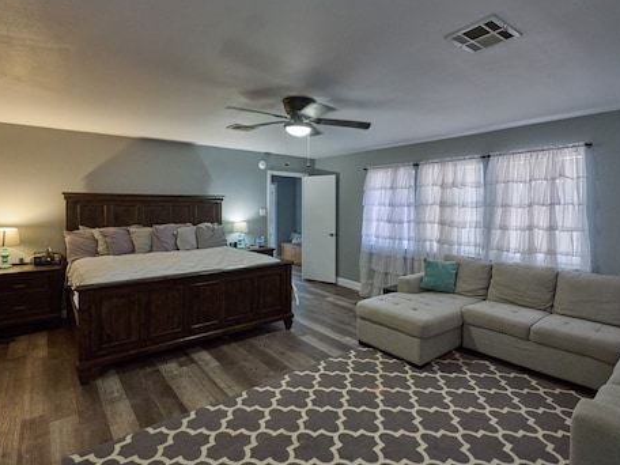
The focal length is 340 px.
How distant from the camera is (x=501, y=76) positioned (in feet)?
7.69

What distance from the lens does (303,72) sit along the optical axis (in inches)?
97.6

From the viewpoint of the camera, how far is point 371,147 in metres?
5.55

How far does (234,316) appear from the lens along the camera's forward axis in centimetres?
402

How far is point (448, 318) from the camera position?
10.5 feet

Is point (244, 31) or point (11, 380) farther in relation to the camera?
point (11, 380)

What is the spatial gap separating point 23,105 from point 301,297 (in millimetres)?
4098

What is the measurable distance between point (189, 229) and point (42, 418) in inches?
117

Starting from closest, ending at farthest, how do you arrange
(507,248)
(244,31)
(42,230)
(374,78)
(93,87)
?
(244,31) → (374,78) → (93,87) → (507,248) → (42,230)

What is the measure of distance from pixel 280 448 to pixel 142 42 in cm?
263

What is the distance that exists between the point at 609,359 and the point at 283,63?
329 cm

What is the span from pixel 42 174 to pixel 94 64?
2956 mm

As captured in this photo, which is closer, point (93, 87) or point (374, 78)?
point (374, 78)

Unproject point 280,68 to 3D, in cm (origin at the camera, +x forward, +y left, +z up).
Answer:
(242, 19, 119)

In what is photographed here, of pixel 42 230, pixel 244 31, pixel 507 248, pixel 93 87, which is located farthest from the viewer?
pixel 42 230

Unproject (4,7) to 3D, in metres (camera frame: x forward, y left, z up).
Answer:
(1.86, 1.50, 1.13)

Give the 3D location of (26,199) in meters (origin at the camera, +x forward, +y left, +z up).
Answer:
(4.74, 3.45, 0.45)

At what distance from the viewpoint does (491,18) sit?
5.26 ft

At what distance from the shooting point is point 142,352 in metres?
3.50

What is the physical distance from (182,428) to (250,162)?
4.61 metres

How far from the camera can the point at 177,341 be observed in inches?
145

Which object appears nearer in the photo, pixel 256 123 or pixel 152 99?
pixel 152 99

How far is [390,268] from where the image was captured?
5351mm
